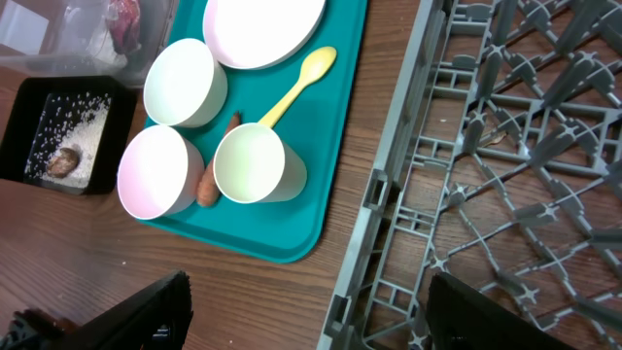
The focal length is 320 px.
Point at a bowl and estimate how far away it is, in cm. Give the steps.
Pixel: (162, 165)
Edge pixels: (146, 219), (173, 129)
Apparent span = sqrt((173 - 146)^2 + (219 - 129)^2) = 94 px
Real span: about 11.7 cm
Depth = focal length * real span / apparent span = 320 * 11.7 / 94 = 39.8 cm
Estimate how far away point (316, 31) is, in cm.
39.2
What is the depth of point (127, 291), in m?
0.436
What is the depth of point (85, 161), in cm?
51.8
